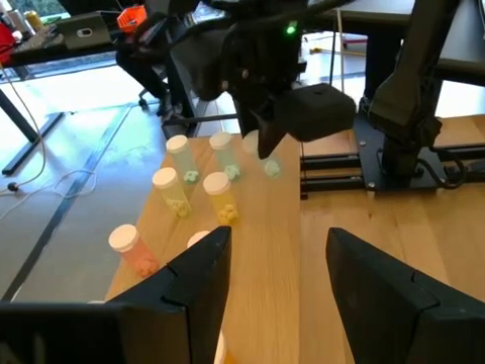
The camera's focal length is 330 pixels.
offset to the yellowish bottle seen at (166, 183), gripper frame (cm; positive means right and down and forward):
(-10.3, +6.4, +23.7)
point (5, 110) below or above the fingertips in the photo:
above
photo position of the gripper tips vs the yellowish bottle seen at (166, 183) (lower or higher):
lower
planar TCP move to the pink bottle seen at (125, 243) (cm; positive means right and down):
(-13.2, +10.5)
